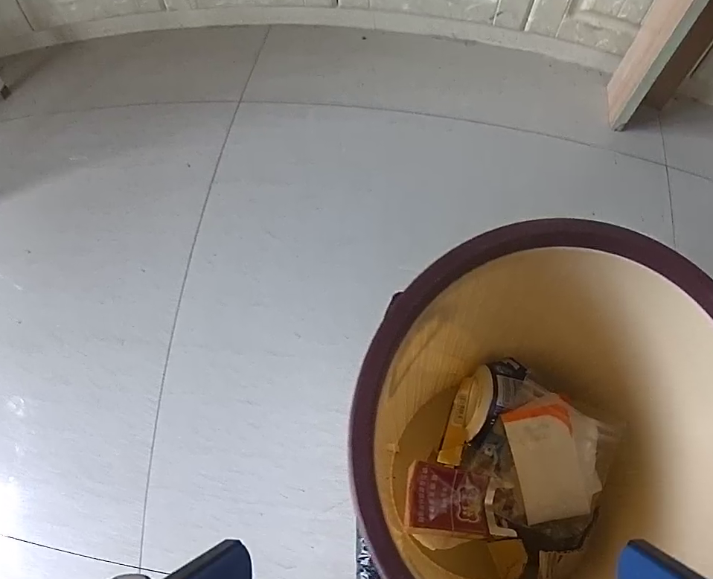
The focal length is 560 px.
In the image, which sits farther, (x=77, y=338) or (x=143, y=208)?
(x=143, y=208)

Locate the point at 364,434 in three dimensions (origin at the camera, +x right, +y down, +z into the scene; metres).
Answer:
(0.003, 0.067, 0.253)

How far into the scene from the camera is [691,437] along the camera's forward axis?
0.313 meters

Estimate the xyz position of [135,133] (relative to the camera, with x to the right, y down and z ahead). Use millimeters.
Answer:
(-407, -302, 944)

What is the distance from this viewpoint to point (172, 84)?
3.233ft

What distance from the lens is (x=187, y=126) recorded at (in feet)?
3.093

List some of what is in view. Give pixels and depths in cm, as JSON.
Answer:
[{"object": "white paper wrapper", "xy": [548, 461], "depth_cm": 39.9}, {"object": "red packet", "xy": [439, 495], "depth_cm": 40.6}, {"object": "small cup", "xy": [479, 398], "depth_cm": 43.1}, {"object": "grey tiled floor", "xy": [137, 245], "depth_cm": 85.6}]

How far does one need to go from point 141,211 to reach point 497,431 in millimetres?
705

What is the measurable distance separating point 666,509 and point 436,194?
25.06 inches

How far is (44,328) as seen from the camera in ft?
2.661

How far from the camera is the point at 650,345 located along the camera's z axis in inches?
13.28

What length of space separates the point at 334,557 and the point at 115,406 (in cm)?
38.9

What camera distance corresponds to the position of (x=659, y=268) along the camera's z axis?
286 millimetres

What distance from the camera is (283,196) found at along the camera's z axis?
0.878 metres

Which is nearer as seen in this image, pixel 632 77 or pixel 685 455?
pixel 685 455

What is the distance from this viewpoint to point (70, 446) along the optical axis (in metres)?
0.739

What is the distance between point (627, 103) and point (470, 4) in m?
0.331

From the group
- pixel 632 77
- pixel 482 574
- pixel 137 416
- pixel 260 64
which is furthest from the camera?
pixel 260 64
